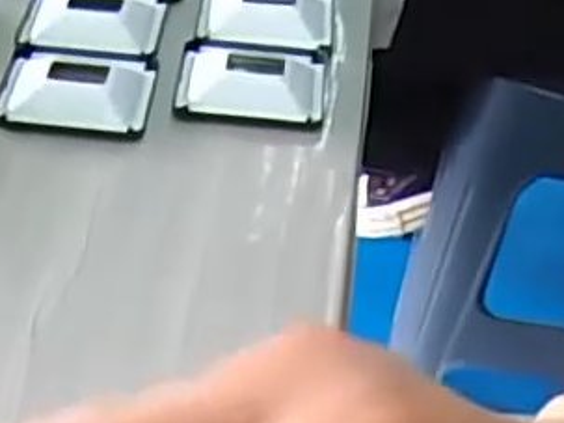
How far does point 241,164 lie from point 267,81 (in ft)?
0.17

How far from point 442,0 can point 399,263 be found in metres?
0.34

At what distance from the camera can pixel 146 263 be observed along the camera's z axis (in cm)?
49.3

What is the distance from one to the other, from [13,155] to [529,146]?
741mm

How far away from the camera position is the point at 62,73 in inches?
21.52

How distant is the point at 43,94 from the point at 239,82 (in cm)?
10.2

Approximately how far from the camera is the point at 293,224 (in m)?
0.52

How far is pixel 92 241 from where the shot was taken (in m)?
0.49

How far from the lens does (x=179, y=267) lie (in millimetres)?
497

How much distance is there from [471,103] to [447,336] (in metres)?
0.31

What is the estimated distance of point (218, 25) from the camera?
0.61 meters

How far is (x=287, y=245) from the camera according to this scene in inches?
20.07

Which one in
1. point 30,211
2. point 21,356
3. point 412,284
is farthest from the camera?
point 412,284

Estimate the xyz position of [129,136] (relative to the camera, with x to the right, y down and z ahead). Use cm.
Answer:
(-7.7, -3.8, 53.4)

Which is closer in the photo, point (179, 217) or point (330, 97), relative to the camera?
point (179, 217)

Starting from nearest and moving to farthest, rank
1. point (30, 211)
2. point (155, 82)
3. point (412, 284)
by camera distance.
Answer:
1. point (30, 211)
2. point (155, 82)
3. point (412, 284)

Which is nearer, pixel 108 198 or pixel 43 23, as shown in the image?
pixel 108 198

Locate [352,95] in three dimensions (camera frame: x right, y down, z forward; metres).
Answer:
(0.039, -0.064, 0.585)

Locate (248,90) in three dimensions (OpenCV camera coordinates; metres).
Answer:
(-0.018, -0.064, 0.556)

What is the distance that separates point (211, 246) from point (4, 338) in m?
0.11

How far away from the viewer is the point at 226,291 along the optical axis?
49.0cm

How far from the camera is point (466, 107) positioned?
138.6cm
